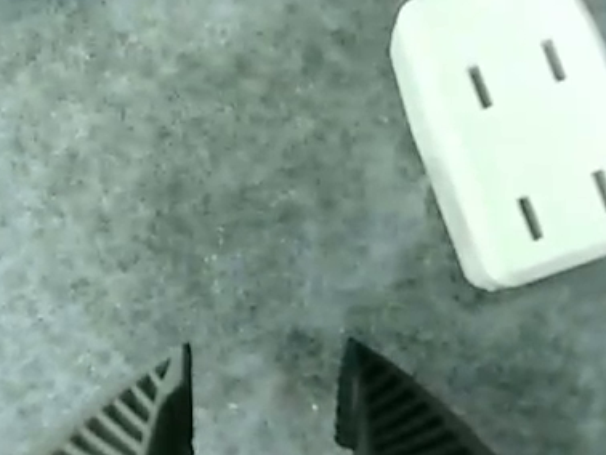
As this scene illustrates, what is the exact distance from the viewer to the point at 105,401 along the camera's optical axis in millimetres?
108

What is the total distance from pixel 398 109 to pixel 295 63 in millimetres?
22

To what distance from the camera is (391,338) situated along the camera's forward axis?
13.9 cm

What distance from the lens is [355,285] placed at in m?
0.140

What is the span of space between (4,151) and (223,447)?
73mm

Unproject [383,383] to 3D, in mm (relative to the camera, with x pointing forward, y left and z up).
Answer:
(116, -13, -25)

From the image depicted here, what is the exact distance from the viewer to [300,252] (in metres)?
0.140

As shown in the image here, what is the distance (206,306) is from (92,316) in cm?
2.3

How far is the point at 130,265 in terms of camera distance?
142mm

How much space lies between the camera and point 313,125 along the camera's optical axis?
0.460 ft

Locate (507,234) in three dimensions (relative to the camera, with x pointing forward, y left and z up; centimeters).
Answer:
(11.7, -3.3, -0.1)

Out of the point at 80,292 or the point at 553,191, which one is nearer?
the point at 553,191

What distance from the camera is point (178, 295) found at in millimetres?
142

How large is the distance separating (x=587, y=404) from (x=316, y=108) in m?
0.076

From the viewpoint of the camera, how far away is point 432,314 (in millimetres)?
139

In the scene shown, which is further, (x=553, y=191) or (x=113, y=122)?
(x=113, y=122)

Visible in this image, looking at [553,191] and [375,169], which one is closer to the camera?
[553,191]

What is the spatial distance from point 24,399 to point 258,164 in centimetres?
6.7

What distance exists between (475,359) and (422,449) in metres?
0.042

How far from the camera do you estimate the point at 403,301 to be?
13.9 cm

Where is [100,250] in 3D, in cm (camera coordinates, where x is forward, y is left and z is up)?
(14.3, 4.0, -0.5)
